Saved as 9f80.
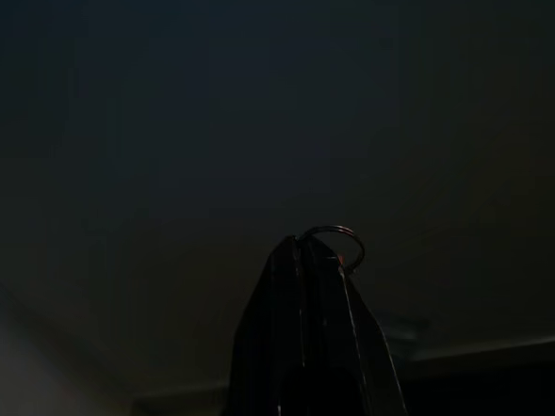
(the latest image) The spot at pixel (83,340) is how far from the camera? 30.5 inches, roughly.
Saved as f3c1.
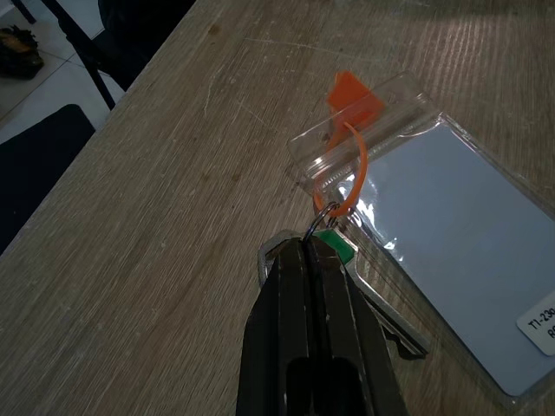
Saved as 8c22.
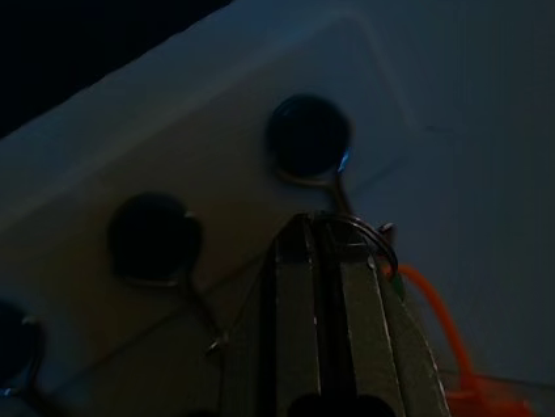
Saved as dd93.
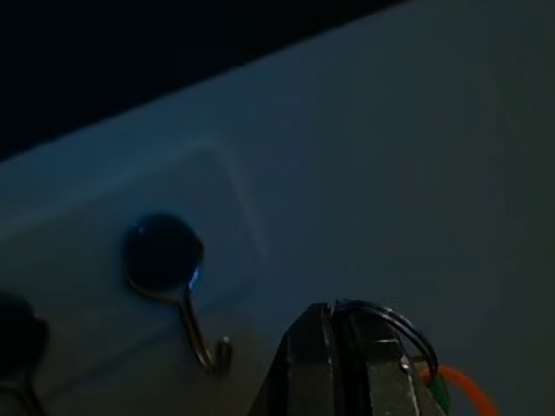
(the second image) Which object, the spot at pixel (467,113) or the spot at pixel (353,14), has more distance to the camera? Looks like the spot at pixel (353,14).
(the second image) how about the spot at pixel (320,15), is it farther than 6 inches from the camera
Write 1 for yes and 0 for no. 1
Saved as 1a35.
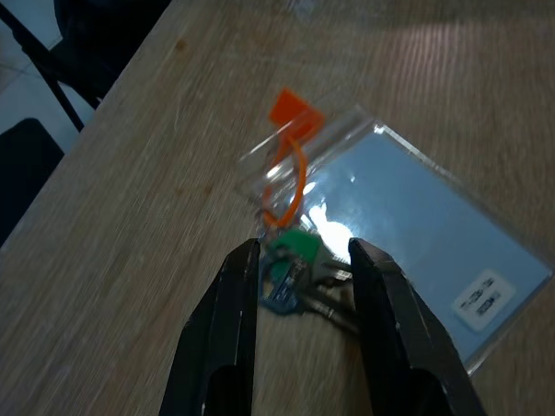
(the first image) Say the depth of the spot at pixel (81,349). 31.0 inches from the camera.
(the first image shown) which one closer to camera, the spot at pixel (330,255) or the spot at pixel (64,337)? The spot at pixel (330,255), it seems.
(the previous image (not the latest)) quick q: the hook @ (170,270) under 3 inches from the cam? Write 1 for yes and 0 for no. 0
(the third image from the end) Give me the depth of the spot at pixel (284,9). Roughly 4.6 inches from the viewpoint.
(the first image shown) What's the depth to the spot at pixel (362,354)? Around 2.8 inches.
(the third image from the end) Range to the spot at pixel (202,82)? 4.5 inches from the camera.
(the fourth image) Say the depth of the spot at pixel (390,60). Approximately 7.2 inches.
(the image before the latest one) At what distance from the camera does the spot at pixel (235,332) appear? About 6.3 inches from the camera.
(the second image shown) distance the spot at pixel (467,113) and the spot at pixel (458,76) My estimate is 1.4 inches.
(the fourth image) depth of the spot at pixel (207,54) Its depth is about 6.3 inches.
